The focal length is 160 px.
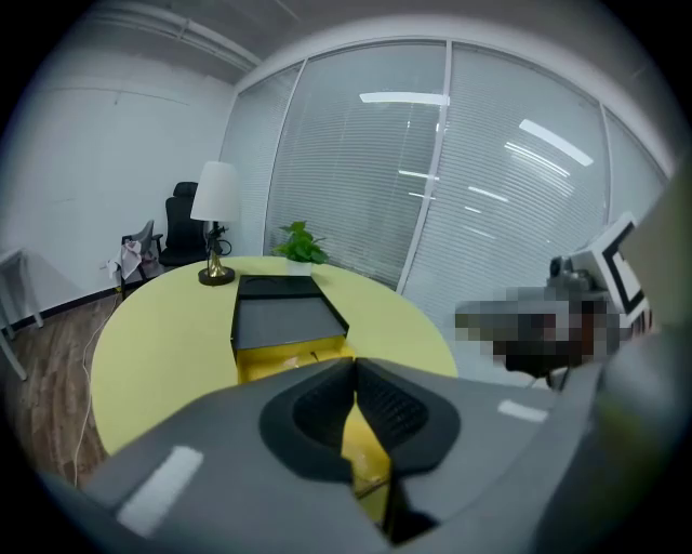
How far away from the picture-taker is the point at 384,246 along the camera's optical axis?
2.793ft

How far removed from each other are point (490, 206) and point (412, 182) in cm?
39.7

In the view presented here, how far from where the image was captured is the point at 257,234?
4.019 feet

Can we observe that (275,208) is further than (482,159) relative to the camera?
Yes

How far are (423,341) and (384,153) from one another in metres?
0.899

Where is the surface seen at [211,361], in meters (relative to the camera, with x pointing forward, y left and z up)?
(0.222, 0.246, -0.152)

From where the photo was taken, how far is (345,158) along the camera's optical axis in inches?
32.38

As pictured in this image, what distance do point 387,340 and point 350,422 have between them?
0.242 m

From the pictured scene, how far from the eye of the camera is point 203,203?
13.62 inches

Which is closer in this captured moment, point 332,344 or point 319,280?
point 332,344

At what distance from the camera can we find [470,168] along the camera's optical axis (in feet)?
1.919

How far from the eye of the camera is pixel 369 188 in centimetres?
81.3

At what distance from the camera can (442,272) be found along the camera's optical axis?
29.78 inches

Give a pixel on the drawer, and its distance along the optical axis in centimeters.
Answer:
(288, 359), 27.1 centimeters

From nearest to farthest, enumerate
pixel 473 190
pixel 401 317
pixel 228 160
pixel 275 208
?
1. pixel 401 317
2. pixel 473 190
3. pixel 275 208
4. pixel 228 160

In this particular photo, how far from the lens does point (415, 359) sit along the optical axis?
1.157 ft

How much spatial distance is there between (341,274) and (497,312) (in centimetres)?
75.0

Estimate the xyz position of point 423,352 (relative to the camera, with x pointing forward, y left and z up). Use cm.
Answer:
(38.4, -19.6, -19.6)
